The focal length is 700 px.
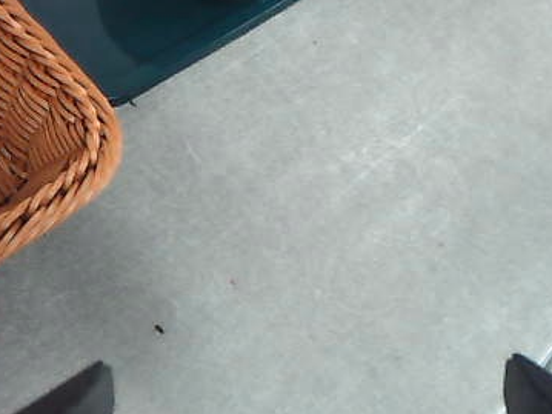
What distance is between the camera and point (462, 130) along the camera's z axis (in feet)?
1.41

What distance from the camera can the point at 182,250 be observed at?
354 mm

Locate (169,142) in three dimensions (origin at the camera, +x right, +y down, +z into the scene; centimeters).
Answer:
(-5.6, -3.4, 37.4)

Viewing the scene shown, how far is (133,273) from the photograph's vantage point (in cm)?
34.4

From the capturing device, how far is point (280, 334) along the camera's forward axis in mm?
352

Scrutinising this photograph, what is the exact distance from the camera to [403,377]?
36.1 cm

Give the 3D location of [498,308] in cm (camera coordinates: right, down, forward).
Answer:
(12.7, 5.8, 39.1)

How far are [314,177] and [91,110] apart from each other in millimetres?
136

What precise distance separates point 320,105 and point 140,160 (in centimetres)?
11.2

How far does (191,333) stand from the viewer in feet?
1.12

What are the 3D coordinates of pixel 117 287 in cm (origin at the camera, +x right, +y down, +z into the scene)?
(-7.6, 3.8, 33.9)

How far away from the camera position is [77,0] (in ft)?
1.27

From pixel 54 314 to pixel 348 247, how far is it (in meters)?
0.15

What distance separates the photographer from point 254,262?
36.2 centimetres

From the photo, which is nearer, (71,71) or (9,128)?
(71,71)

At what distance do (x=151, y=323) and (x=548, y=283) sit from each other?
0.23 metres

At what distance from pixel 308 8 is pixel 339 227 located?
0.476ft

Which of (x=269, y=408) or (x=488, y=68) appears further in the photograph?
(x=488, y=68)

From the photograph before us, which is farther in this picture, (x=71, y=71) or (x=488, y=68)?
(x=488, y=68)

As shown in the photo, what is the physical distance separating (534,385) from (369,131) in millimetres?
315

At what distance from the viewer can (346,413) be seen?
0.35 meters

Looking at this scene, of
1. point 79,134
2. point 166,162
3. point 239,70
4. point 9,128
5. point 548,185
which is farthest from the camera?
point 548,185

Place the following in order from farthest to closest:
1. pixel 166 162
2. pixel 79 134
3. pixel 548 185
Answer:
pixel 548 185
pixel 166 162
pixel 79 134
